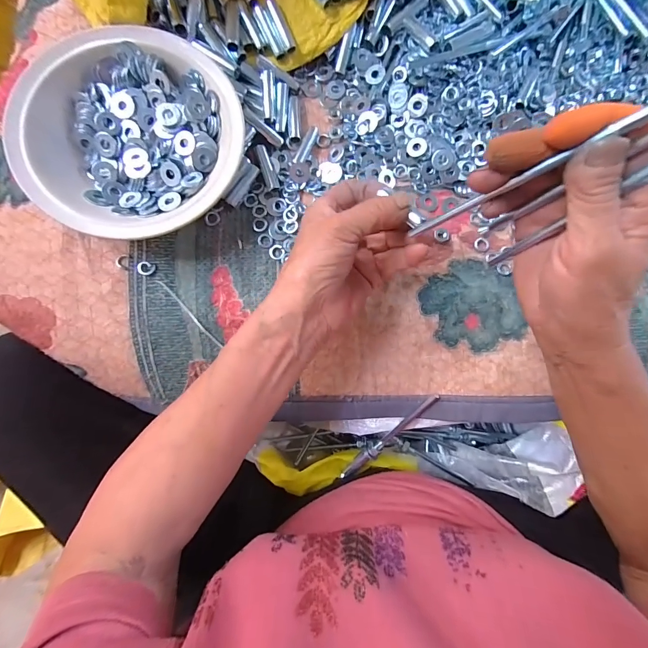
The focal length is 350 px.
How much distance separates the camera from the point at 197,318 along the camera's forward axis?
12.08 inches

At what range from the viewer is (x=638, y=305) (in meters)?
0.308

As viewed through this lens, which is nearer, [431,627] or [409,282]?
[431,627]

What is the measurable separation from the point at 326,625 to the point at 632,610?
171 millimetres

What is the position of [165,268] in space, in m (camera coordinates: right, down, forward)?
(-0.139, -0.050, 0.309)

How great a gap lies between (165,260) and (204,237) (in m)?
0.039

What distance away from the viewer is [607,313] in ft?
0.611

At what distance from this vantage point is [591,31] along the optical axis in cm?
31.3

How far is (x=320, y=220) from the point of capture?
0.246m

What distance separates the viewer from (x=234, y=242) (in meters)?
0.317

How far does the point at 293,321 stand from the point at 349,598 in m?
0.170

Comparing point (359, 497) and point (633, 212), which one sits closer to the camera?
point (633, 212)

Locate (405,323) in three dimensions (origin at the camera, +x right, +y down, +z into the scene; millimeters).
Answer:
(73, -1, 312)

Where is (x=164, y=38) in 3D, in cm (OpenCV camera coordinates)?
(-13.1, -23.4, 28.1)

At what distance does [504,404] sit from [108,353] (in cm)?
35.5

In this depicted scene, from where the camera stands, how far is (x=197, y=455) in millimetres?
242

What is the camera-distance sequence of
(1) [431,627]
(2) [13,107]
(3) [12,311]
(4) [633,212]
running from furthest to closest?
(3) [12,311] > (2) [13,107] > (1) [431,627] > (4) [633,212]

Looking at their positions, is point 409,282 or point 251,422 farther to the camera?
point 409,282

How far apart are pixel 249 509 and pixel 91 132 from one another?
369 millimetres

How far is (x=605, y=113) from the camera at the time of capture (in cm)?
15.9

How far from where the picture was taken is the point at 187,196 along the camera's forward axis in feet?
0.935

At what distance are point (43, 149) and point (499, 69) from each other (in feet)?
1.285

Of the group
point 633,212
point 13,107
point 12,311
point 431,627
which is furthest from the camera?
point 12,311
